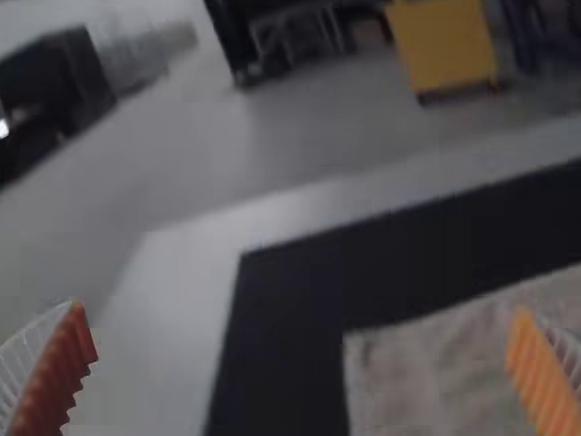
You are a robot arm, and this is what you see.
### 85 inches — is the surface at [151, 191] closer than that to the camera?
no

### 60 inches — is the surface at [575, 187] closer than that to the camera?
yes

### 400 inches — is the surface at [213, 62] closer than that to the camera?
yes

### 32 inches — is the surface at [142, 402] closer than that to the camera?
yes

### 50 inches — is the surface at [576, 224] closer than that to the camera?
yes

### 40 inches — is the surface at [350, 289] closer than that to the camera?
yes

